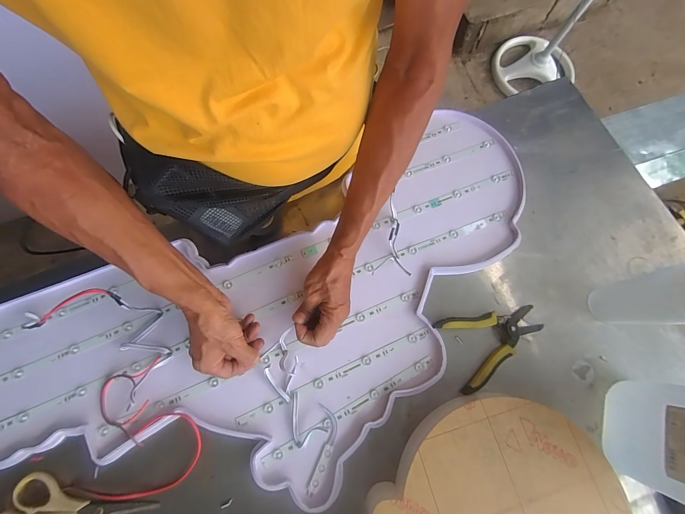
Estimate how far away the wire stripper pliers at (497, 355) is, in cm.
47.2
